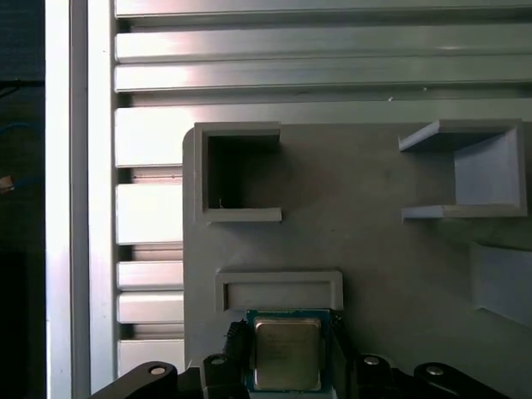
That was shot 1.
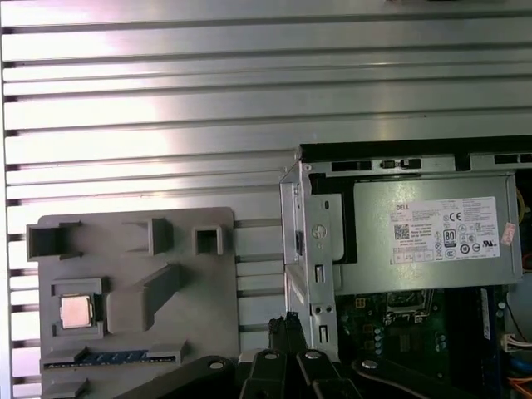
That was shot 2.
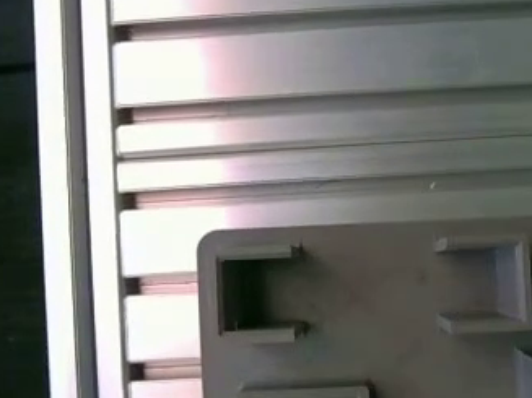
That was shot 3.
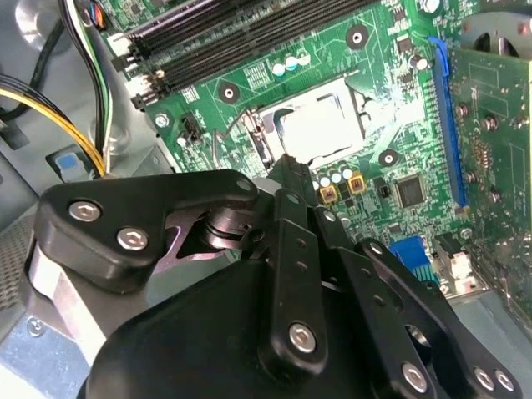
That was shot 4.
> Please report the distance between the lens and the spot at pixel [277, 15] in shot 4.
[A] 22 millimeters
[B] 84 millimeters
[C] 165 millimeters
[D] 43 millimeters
C
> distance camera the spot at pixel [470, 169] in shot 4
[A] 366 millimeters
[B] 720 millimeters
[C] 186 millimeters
C
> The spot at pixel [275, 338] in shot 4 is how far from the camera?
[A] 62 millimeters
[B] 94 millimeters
A
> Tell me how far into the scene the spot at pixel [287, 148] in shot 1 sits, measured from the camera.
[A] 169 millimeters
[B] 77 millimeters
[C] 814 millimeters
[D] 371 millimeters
A
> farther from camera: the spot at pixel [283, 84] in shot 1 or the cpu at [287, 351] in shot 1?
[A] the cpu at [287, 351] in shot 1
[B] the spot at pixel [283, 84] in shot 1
B
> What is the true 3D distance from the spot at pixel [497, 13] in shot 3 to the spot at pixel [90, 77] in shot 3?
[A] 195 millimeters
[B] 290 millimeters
A
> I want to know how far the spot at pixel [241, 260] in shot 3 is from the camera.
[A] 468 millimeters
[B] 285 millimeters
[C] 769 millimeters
B
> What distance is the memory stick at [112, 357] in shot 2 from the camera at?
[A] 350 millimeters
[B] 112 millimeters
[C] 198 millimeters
A
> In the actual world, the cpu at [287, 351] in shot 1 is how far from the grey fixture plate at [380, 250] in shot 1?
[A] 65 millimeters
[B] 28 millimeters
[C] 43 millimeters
A
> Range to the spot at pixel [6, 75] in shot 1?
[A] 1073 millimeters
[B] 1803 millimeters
A
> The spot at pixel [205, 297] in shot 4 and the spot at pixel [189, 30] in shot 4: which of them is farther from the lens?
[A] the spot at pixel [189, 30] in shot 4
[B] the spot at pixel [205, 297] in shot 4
A
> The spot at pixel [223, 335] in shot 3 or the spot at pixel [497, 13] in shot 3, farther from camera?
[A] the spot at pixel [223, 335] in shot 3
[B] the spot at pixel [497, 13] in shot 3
B
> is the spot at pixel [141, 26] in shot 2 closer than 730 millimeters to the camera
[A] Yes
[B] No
A
